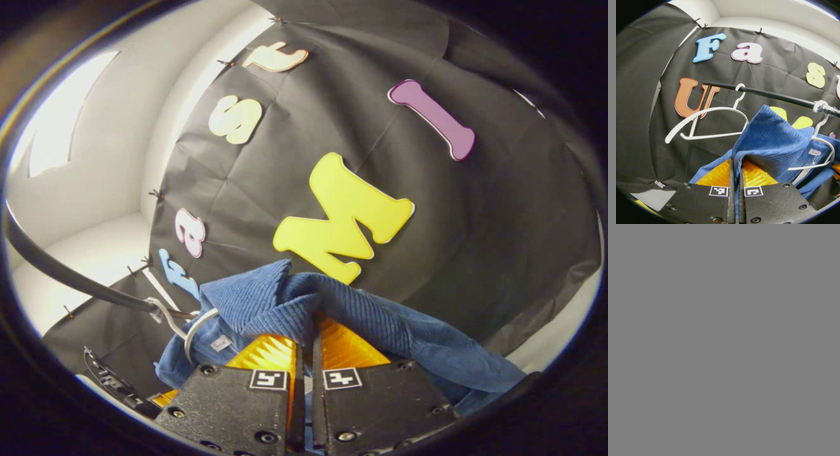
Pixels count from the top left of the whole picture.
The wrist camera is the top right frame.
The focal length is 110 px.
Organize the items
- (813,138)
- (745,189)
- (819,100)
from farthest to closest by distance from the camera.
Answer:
(819,100) → (813,138) → (745,189)

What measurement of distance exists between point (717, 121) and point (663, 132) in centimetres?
44.3

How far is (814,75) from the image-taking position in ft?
1.588

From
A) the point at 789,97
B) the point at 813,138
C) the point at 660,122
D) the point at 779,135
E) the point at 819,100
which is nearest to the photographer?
the point at 779,135

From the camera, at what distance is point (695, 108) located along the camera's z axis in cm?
61.1

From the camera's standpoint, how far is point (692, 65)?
0.618 m

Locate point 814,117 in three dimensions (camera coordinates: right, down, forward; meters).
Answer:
(0.549, 0.040, 0.488)

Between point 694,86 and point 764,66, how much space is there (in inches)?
18.24

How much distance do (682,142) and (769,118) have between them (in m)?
0.661

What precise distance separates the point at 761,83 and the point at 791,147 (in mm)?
540

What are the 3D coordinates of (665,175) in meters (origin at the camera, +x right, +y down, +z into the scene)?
(-0.623, 0.675, 0.664)

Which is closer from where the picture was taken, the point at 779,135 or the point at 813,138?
the point at 779,135

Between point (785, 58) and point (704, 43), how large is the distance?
23.74 inches

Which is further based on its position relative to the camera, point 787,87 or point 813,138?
point 787,87

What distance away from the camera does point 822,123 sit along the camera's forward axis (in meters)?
0.139

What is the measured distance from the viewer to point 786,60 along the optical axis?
1.769ft

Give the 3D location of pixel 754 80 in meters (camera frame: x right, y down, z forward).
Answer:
(0.150, -0.210, 0.574)

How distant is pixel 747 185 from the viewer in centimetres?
6.9

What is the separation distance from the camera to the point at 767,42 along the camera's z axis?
0.570 m

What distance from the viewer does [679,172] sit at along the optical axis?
658 millimetres

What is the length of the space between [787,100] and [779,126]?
121 millimetres

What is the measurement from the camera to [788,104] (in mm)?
532
